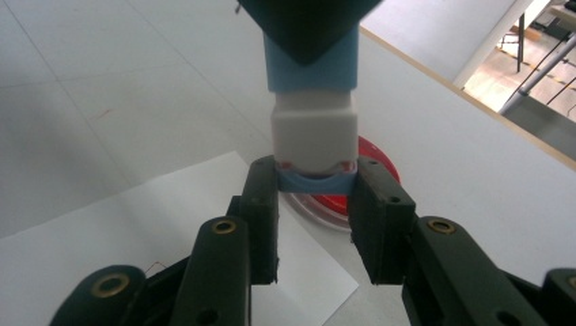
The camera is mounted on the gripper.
Between the spot at pixel (219, 63) and the spot at pixel (55, 179), the one closer to the camera is the spot at pixel (55, 179).
Looking at the spot at pixel (514, 55) and the spot at pixel (173, 143), the camera sits closer to the spot at pixel (173, 143).
Along the camera's viewing axis, the spot at pixel (281, 15) is 0.067 m out.
Comparing the spot at pixel (333, 156) and the spot at pixel (46, 99), the more distant object is the spot at pixel (46, 99).
